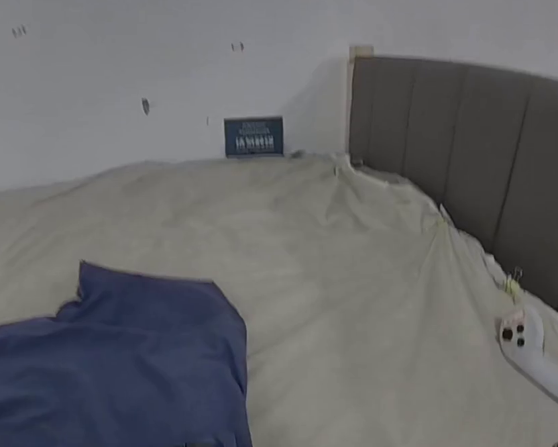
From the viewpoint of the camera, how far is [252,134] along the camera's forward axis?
3.733 ft

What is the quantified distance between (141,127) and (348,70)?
2.095 ft

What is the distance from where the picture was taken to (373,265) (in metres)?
0.531

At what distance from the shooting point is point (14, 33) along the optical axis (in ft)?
2.684

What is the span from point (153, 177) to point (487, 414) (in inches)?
33.35

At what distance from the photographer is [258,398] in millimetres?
326

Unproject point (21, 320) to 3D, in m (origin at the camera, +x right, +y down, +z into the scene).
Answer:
(-0.312, 0.113, 0.380)

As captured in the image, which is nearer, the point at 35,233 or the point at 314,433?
the point at 314,433

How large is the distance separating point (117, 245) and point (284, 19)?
0.829 meters

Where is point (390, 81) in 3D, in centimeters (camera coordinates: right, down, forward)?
(27.2, -33.5, 85.7)

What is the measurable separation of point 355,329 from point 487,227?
0.322 metres

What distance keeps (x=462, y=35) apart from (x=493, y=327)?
1.161 metres

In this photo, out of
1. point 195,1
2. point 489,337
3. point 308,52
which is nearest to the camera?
point 489,337

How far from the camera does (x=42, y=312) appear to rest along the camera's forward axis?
40.8 cm

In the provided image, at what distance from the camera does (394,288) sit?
1.584 ft

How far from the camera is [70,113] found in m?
0.958

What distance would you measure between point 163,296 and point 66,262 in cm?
21.3

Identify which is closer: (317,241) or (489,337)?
(489,337)

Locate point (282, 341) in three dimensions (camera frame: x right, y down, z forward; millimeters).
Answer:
(6, 124, 394)

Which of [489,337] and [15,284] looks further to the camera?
[15,284]

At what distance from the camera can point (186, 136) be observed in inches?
42.80

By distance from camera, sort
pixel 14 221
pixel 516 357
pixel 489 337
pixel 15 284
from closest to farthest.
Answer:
pixel 516 357 → pixel 489 337 → pixel 15 284 → pixel 14 221

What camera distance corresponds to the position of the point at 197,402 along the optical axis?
30.3 centimetres
